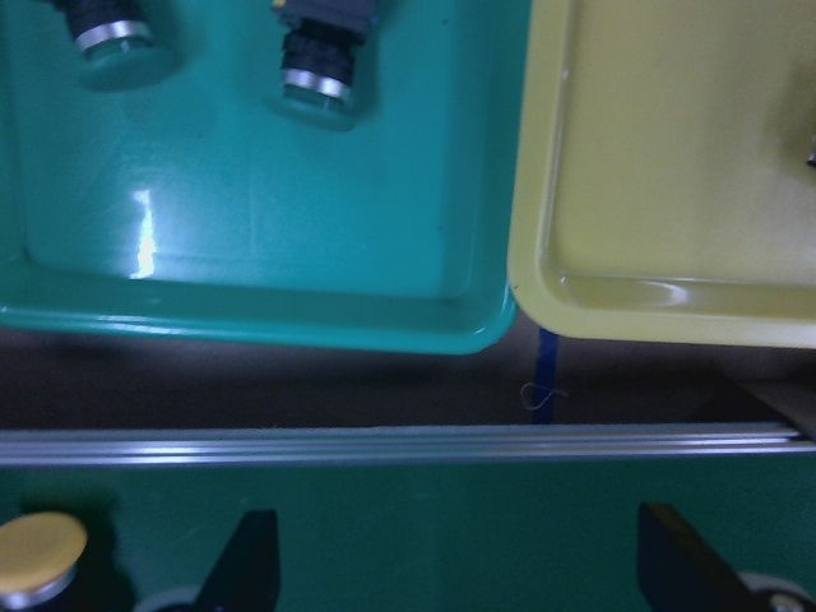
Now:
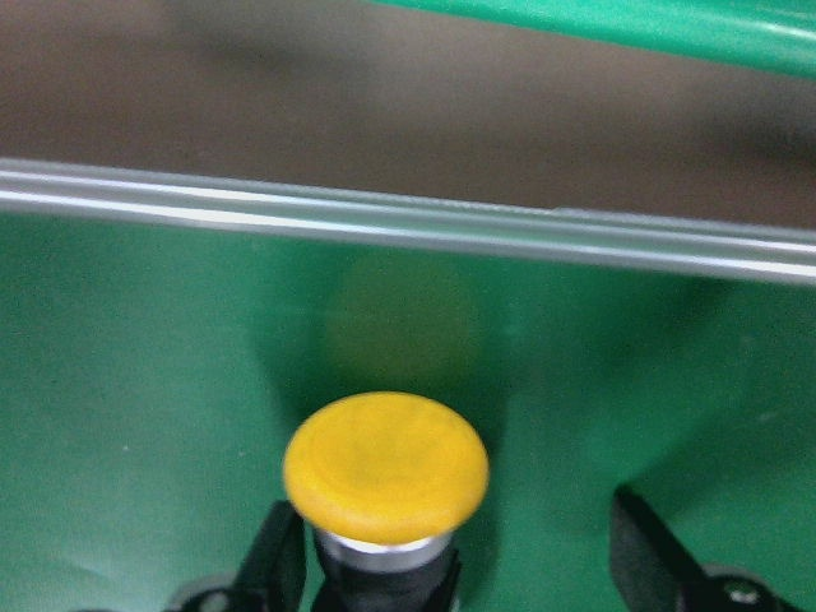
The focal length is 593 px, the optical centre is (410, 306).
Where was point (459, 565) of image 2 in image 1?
out of view
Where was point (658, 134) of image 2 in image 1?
[315, 370]
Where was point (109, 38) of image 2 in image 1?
[0, 349]
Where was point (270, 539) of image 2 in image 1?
on the gripper
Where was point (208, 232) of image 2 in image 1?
[34, 471]
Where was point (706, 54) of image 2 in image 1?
[301, 344]
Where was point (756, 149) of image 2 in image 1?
[371, 373]
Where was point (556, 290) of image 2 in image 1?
[208, 480]
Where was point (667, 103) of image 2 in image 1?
[315, 355]
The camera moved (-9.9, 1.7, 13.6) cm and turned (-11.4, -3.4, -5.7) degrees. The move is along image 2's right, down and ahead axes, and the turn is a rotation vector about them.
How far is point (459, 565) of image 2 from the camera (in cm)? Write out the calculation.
Same point in image 1: out of view, so can't triangulate
Estimated depth ~ 13.3 cm
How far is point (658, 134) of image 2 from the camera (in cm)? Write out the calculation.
Same point in image 1: (315, 370)
Lens distortion: small
Corrected for the turn = (315, 370) rotated by (11.4, 3.4, 5.7) degrees = (351, 244)
Parallax in x = 351 - 658 = -307 px
Pixels from centre = 351 - 410 = -59 px
Depth = (focal length * move right - pixels from centre * move ahead) / parallax = (593 * (-9.9) - (-59) * 13.6) / (-307) = (-5870.7 - (-802.4)) / (-307) = -5068.3 / (-307) = 16.5 cm
